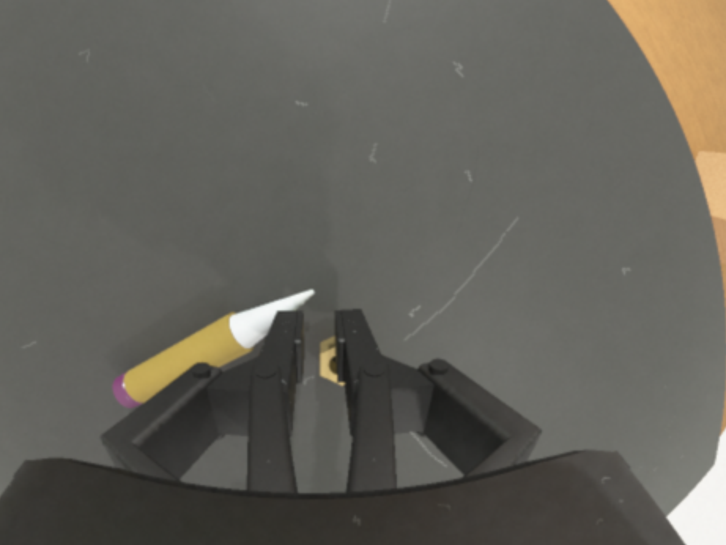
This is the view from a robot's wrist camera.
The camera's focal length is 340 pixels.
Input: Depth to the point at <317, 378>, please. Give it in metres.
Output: About 0.129 metres.
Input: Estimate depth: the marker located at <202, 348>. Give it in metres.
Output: It's roughly 0.105 metres from the lens.
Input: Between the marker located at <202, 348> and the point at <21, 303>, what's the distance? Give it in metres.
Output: That's roughly 0.112 metres.
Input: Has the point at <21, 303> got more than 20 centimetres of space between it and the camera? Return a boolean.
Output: False
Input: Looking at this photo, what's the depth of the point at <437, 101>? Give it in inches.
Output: Approximately 4.0 inches.
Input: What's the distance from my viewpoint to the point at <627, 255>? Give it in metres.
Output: Depth: 0.132 metres.
